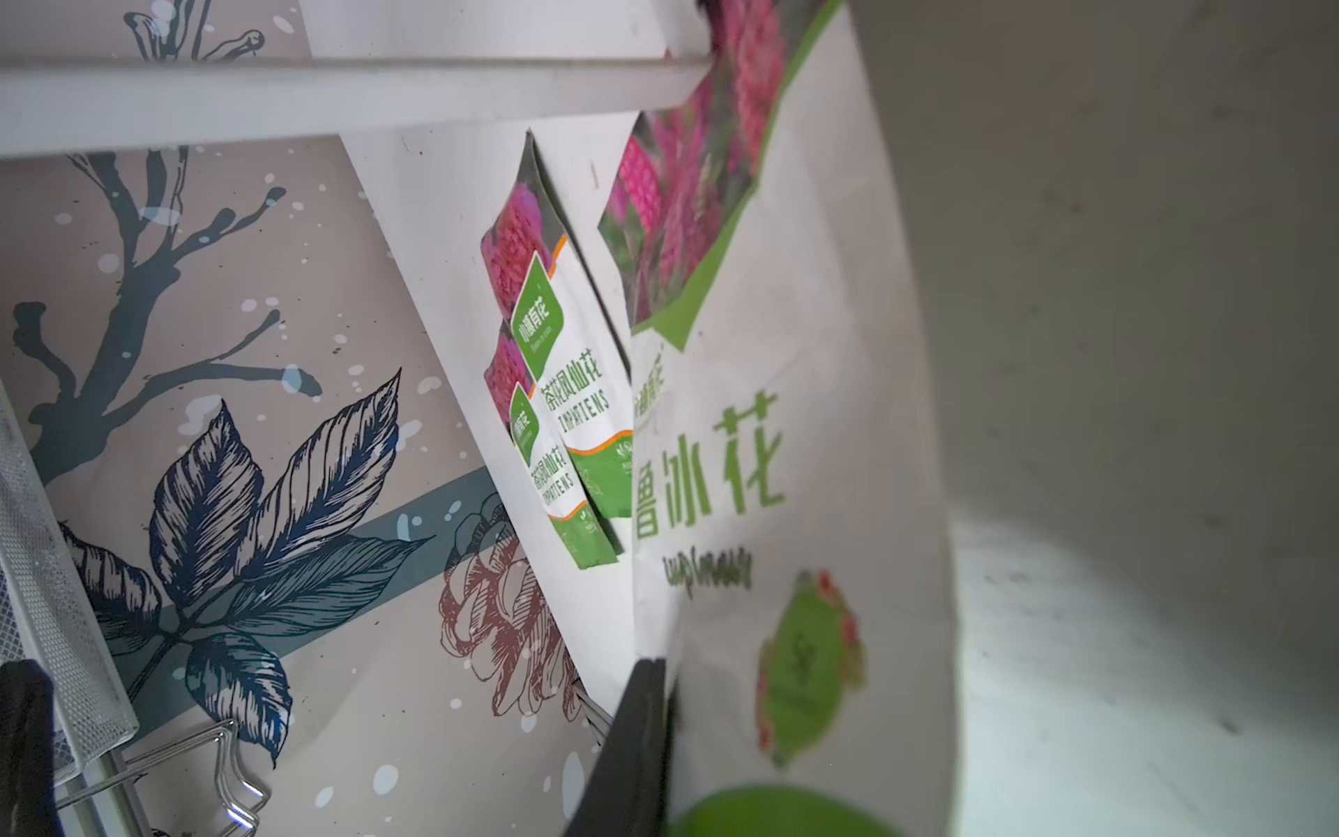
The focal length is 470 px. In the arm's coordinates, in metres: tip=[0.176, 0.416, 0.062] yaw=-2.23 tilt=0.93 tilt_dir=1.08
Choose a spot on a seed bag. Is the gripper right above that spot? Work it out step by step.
Seed bag: pixel (537, 274)
Going straight down, the gripper lands at: (835, 553)
Offset right in the image ≈ -0.153 m
Offset up in the image ≈ 0.028 m
Image right, in the arm's axes = (cos(yaw), sin(yaw)) = (cos(-2.23), sin(-2.23)) = (-0.612, -0.790)
Image up, in the arm's axes = (-sin(yaw), cos(yaw)) = (0.790, -0.612)
Move = offset right × image right + offset up × image up = -0.153 × (-0.612, -0.790) + 0.028 × (0.790, -0.612) = (0.116, 0.104) m
Target = tip + move = (0.176, 0.416) + (0.116, 0.104) = (0.292, 0.520) m
Length of the move = √(0.116² + 0.104²) = 0.156 m
Lined up (within 0.02 m)? 0.156 ≥ 0.02, so no
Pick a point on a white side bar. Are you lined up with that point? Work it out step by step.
White side bar: pixel (197, 109)
Going straight down, the gripper lands at: (835, 553)
Offset right in the image ≈ -0.047 m
Offset up in the image ≈ 0.092 m
Image right, in the arm's axes = (cos(yaw), sin(yaw)) = (cos(-2.23), sin(-2.23)) = (-0.612, -0.790)
Image up, in the arm's axes = (-sin(yaw), cos(yaw)) = (0.790, -0.612)
Move = offset right × image right + offset up × image up = -0.047 × (-0.612, -0.790) + 0.092 × (0.790, -0.612) = (0.101, -0.019) m
Target = tip + move = (0.176, 0.416) + (0.101, -0.019) = (0.277, 0.397) m
Length of the move = √(0.101² + (-0.019)²) = 0.103 m
Lined up (within 0.02 m)? 0.103 ≥ 0.02, so no
